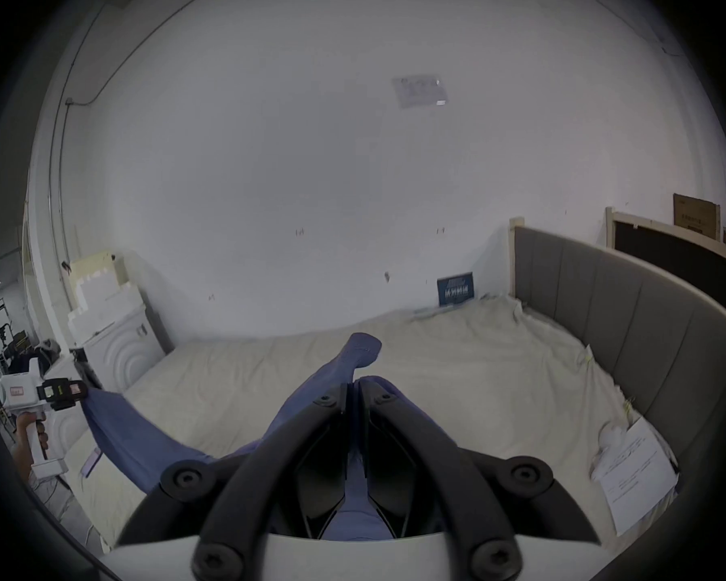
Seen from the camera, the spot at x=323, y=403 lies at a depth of 0.085 m.
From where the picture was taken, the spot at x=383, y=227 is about 0.964 m away.
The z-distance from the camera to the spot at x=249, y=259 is 1.049 m.
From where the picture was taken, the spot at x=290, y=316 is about 1.137 m away.
